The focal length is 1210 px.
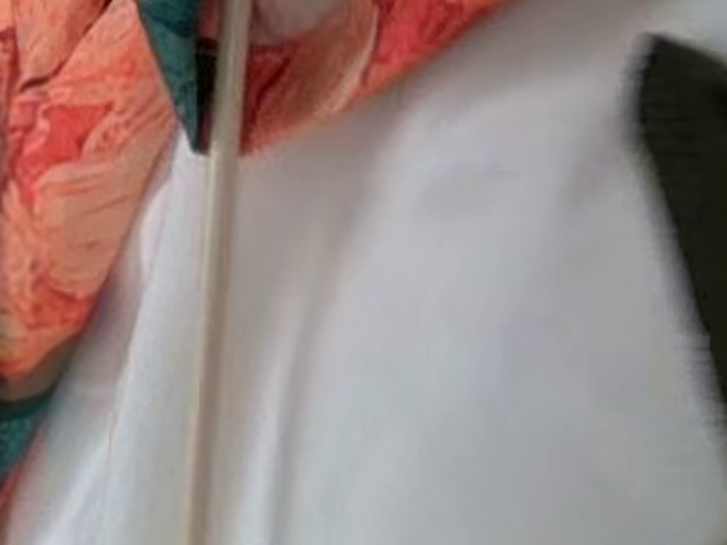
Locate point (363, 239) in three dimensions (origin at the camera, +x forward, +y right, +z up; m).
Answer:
(0.150, -0.001, 0.004)

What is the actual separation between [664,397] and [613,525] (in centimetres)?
1.4

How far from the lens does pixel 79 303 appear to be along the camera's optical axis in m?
0.211

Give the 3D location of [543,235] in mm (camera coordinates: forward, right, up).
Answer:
(128, 18, 4)

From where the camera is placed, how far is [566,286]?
0.126m

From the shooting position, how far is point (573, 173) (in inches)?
4.90

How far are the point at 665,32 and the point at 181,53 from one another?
0.064 metres

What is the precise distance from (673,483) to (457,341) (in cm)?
3.0

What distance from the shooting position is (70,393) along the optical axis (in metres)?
0.223

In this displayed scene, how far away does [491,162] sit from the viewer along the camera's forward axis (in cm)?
13.3

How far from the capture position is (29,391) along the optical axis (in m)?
0.222

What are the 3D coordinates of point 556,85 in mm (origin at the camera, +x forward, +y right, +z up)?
(126, 19, 19)

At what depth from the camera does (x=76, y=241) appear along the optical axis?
0.674ft

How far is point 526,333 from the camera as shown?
0.426 ft

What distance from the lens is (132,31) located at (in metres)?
0.191
